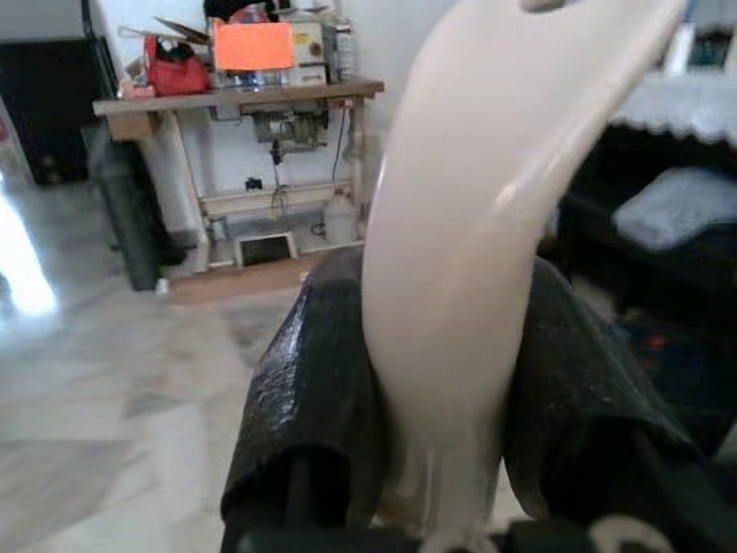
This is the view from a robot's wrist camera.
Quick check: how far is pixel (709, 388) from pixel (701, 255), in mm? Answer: 249 millimetres
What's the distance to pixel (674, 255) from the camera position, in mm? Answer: 945 millimetres
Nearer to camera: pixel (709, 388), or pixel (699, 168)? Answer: pixel (709, 388)
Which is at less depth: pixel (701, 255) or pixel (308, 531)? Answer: pixel (308, 531)
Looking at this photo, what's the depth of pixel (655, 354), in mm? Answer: 879 millimetres
